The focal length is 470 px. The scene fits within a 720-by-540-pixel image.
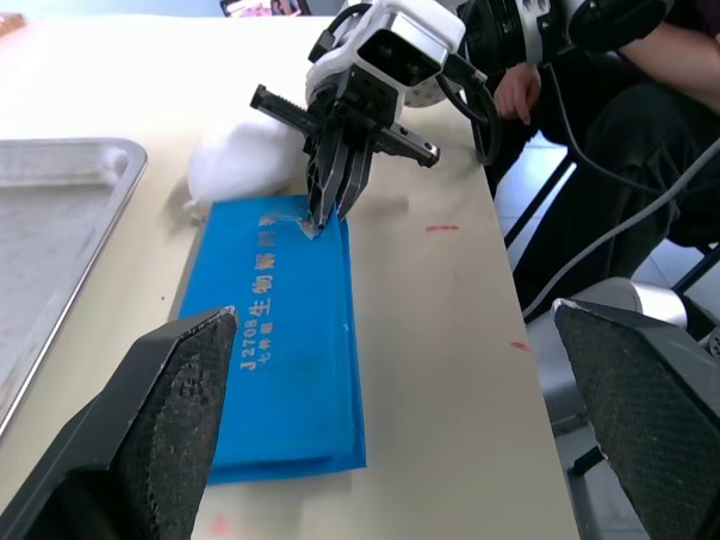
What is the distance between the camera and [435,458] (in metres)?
0.186

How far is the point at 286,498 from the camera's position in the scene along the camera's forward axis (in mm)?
176

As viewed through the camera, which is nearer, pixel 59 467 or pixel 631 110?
pixel 59 467

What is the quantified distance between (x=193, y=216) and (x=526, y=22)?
0.259 meters

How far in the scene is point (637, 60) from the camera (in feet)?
2.490

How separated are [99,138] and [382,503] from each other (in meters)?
0.328

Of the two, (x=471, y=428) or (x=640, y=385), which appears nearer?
(x=640, y=385)

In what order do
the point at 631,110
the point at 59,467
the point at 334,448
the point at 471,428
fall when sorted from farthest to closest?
the point at 631,110 → the point at 471,428 → the point at 334,448 → the point at 59,467

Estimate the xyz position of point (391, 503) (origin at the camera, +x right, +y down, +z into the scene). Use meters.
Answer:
(0.012, 0.087, 0.174)

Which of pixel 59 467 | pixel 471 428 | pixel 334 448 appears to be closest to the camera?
pixel 59 467

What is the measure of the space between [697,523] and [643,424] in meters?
0.015

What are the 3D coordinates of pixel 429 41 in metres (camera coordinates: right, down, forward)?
(0.034, -0.113, 0.231)

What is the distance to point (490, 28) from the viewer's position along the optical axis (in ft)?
1.066

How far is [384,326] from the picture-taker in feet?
0.778

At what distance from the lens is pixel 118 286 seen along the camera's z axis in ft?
0.857

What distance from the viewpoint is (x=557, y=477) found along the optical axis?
0.590 feet

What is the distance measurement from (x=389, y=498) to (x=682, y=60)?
80.6cm

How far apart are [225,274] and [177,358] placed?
0.175 meters

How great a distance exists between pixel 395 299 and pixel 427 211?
84 mm

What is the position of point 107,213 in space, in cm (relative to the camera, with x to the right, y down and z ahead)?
(-15.9, -3.5, 29.2)

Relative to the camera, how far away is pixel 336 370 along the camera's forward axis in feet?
0.635

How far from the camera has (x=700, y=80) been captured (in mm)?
687

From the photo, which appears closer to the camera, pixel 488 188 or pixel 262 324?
pixel 262 324
